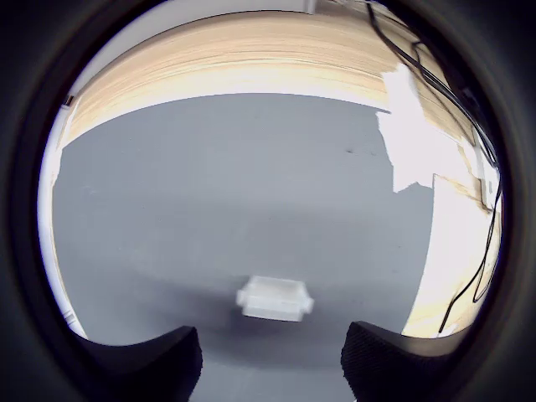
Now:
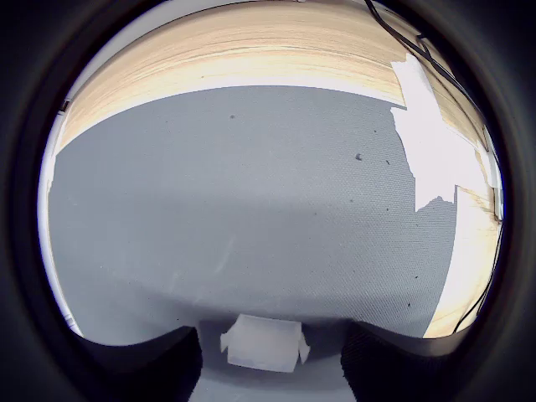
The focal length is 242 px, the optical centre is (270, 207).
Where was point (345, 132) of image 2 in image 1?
[338, 132]
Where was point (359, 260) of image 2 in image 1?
[349, 230]
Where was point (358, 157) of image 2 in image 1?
[347, 151]
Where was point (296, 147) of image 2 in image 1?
[300, 142]
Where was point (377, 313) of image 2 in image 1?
[366, 279]
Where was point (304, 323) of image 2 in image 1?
[305, 284]
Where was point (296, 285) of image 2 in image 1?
[299, 249]
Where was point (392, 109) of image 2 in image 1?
[377, 113]
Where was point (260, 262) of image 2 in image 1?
[271, 230]
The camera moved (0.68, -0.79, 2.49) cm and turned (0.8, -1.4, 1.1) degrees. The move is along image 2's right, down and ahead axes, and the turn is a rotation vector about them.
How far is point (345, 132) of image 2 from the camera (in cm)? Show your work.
Same point in image 1: (338, 132)
Lens distortion: too large to triangulate
Estimated depth ≈ 8.0 cm
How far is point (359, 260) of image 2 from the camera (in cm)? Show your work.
Same point in image 1: (349, 230)
Lens distortion: too large to triangulate
Estimated depth ≈ 8.0 cm
